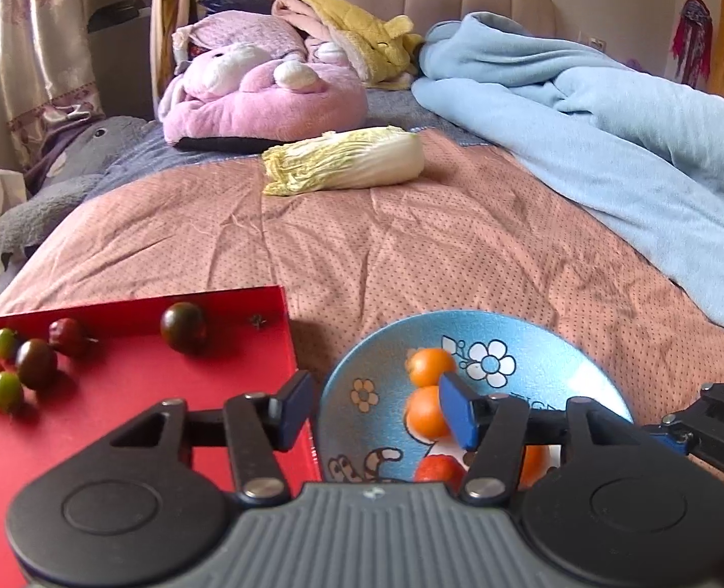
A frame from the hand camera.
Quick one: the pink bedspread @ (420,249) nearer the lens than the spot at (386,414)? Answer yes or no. no
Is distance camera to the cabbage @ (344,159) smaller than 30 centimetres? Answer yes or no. no
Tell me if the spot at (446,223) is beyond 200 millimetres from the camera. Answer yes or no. yes
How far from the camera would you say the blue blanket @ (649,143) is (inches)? 16.3
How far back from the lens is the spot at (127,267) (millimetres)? 331
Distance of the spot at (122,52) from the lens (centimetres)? 105.7
